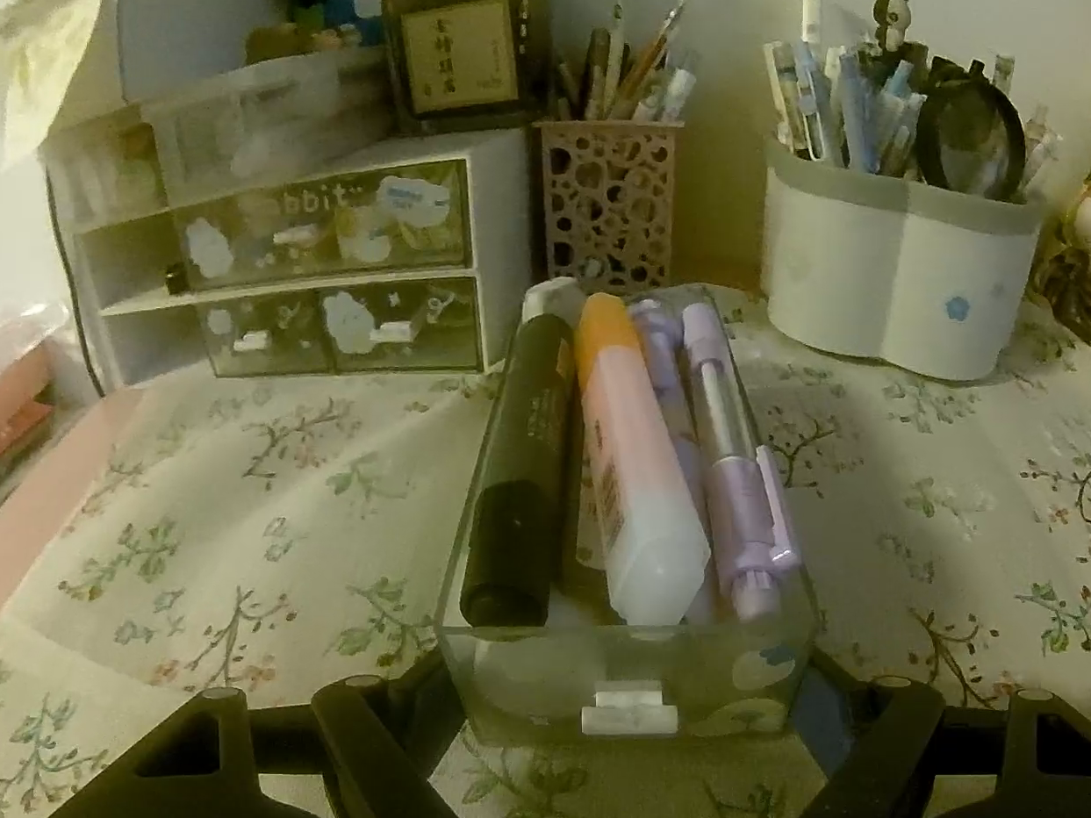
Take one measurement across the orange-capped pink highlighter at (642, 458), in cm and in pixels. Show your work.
Physical size ≈ 2.1 cm
Edge pixels: (585, 469), (676, 452)
Size in the image = √((676 − 585)² + (469 − 452)²) = 93 px
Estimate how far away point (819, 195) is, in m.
0.247
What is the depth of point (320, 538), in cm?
18.8
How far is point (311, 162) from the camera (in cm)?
22.2
